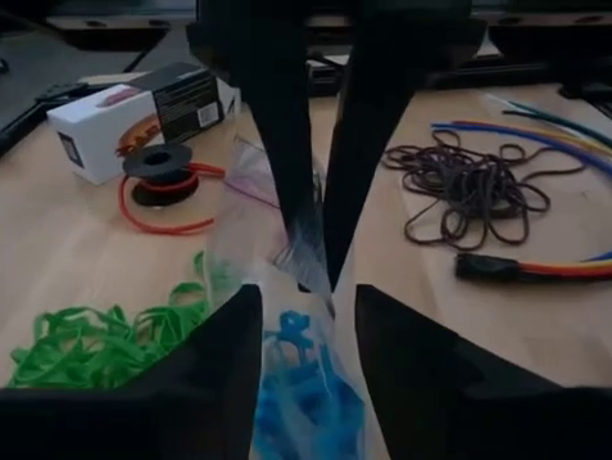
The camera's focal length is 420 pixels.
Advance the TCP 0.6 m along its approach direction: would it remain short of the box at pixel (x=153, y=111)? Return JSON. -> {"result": false}
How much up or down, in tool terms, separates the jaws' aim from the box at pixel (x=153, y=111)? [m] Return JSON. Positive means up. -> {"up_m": 0.025}
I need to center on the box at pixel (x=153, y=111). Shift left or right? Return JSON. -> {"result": "left"}
